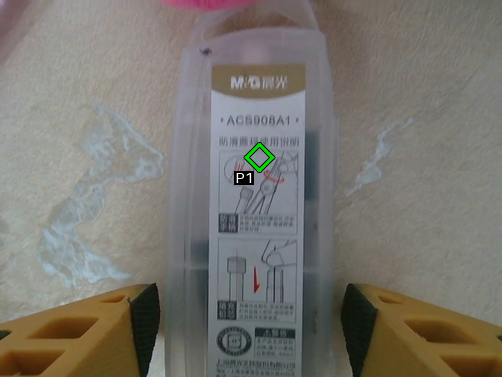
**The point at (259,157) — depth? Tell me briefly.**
Its depth is about 3.2 in.

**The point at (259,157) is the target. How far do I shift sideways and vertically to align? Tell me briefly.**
You'd go 0.0 in right and 1.7 in up.

